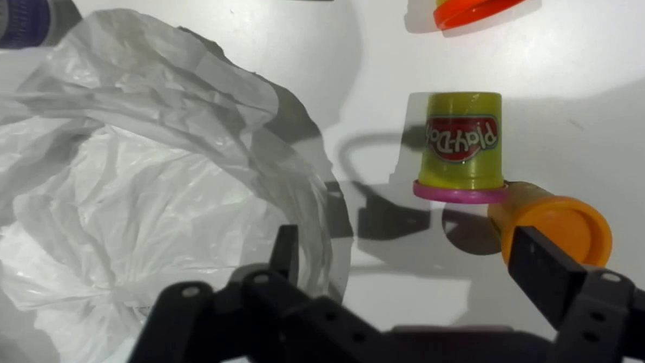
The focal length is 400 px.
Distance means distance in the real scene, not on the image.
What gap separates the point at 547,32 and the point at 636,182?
0.351 ft

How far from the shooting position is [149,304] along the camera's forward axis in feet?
0.95

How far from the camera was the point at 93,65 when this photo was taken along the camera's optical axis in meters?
0.18

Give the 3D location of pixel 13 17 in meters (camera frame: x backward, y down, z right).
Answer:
(-0.215, -0.087, -0.163)

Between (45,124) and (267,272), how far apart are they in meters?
0.20

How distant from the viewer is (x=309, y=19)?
230 millimetres

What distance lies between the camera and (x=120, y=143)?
263 millimetres

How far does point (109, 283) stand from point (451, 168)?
9.89 inches

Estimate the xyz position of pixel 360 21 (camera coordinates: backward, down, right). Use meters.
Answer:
(-0.227, -0.091, 0.022)

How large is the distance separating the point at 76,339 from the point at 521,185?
34.0cm

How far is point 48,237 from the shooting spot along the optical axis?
27.0cm

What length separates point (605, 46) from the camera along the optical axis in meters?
0.22

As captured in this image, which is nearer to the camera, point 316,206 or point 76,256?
point 316,206

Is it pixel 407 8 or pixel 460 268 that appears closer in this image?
pixel 407 8

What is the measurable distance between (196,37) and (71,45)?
74mm

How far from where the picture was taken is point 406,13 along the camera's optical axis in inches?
8.79

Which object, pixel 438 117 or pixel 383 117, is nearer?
pixel 438 117

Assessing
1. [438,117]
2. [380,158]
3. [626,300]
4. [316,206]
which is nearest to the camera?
[626,300]

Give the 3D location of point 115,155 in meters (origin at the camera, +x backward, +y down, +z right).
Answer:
(-0.264, -0.017, -0.136)

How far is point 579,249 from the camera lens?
0.631ft

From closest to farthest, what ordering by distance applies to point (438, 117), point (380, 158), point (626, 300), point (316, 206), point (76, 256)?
point (626, 300) → point (438, 117) → point (316, 206) → point (380, 158) → point (76, 256)

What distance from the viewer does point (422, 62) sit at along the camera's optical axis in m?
0.23

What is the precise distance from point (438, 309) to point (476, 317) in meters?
0.03
